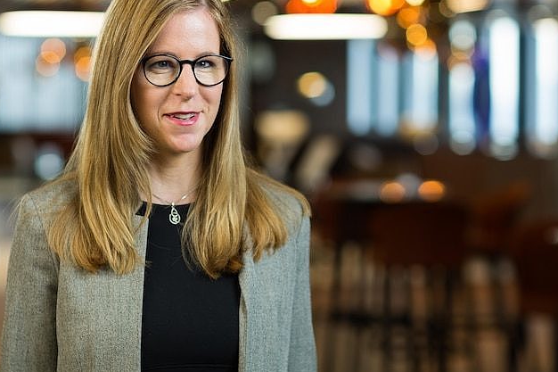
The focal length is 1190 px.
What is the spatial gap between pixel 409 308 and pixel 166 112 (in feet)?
20.2

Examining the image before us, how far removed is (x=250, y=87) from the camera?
22.8 meters

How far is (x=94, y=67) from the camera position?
188 cm

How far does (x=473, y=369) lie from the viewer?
7.51 meters

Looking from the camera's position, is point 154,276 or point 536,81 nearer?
point 154,276

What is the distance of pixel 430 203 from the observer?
7141mm

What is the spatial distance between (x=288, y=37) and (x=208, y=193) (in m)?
21.3

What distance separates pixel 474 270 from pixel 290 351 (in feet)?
37.5

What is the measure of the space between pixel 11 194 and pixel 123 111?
70.7 ft

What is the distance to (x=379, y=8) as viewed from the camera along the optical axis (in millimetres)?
9219

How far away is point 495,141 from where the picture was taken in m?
21.0

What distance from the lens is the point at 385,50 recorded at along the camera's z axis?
1770 centimetres

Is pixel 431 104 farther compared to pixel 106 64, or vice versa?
pixel 431 104

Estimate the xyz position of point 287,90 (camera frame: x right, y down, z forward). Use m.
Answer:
(0.16, -1.86, 23.32)

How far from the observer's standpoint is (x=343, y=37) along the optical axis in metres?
21.0

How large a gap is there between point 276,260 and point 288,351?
6.3 inches

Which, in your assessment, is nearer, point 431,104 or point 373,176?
point 373,176

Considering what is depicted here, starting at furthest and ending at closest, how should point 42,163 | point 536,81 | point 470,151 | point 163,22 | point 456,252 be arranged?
point 42,163
point 536,81
point 470,151
point 456,252
point 163,22

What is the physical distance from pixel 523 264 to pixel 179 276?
4093 millimetres

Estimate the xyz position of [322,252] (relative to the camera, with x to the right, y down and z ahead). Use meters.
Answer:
(0.52, 0.80, 14.39)

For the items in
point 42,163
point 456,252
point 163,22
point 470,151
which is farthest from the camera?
point 42,163

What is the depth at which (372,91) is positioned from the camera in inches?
927

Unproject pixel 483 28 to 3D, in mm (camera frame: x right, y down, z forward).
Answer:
(3653, -2819, 21469)
